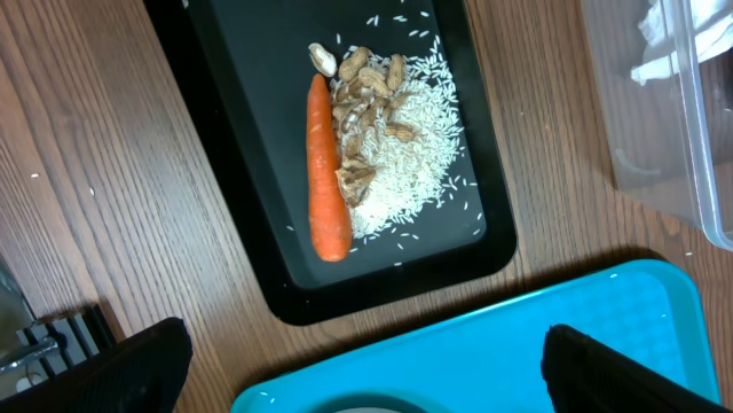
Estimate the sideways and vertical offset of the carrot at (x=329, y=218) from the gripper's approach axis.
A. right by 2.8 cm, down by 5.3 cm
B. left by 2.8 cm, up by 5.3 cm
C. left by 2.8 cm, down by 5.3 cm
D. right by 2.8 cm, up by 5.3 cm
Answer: C
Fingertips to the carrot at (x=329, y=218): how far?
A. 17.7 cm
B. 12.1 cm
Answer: A
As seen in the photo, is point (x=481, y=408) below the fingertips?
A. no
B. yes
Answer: B
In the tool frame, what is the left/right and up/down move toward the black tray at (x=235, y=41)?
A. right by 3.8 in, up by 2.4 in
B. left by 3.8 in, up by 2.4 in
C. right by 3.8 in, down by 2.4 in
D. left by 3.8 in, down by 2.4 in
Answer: B
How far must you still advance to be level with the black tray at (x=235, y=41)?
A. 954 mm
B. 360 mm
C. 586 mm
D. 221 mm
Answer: D
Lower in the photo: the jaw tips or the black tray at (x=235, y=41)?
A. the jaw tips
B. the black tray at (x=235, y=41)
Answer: A
